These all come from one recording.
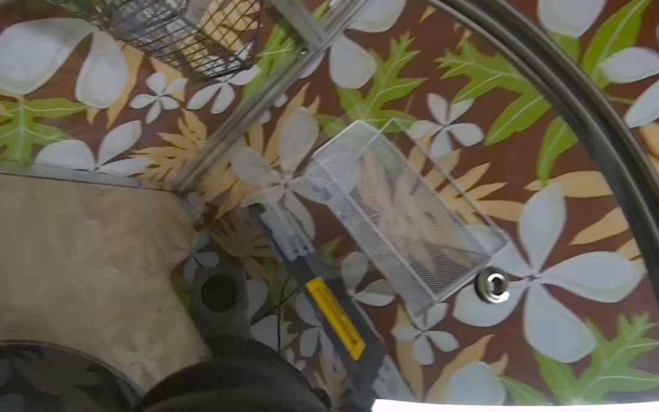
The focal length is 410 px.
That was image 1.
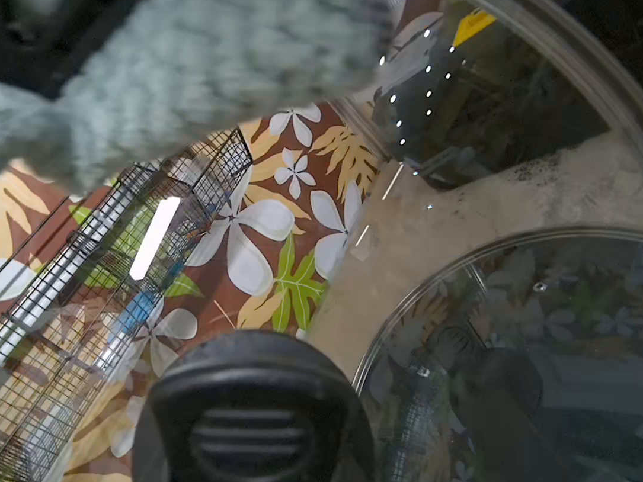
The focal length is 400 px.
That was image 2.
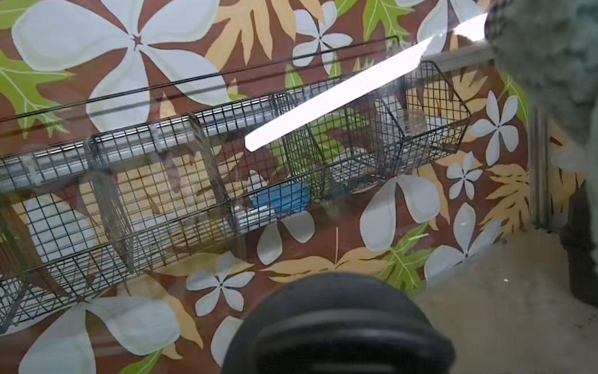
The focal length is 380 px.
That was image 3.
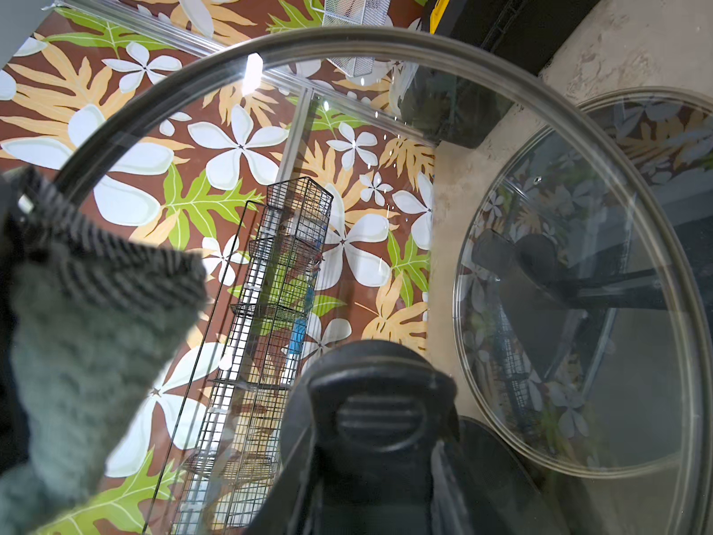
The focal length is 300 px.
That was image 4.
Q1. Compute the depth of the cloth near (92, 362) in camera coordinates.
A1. The cloth near (92, 362) sits about 77 millimetres away.

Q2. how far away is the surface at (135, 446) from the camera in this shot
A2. Around 515 millimetres.

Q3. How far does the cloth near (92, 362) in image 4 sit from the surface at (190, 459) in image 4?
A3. Around 572 millimetres.

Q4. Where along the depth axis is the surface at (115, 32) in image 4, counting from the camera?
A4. 731 millimetres from the camera.

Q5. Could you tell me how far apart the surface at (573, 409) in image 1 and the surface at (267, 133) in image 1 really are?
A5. My estimate is 644 millimetres.

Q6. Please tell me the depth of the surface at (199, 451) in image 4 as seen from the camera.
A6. Depth: 508 millimetres.

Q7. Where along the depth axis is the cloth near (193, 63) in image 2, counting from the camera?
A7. It's about 72 millimetres away.

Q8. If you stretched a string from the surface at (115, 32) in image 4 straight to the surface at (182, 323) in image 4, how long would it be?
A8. My estimate is 977 millimetres.

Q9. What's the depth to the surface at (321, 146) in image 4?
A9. About 796 millimetres.

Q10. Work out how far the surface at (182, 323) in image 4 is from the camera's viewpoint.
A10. 84 millimetres.

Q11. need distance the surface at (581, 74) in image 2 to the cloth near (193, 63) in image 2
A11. Around 130 millimetres, point to point.

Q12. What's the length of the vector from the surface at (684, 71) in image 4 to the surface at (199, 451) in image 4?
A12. 767 millimetres or so.

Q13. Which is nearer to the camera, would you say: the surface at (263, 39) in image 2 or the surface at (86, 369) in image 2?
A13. Pretty sure it's the surface at (263, 39) in image 2.

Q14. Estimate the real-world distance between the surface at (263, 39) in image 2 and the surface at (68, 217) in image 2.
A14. I get 573 millimetres.

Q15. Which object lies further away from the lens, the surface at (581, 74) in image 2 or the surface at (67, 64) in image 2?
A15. The more distant is the surface at (581, 74) in image 2.

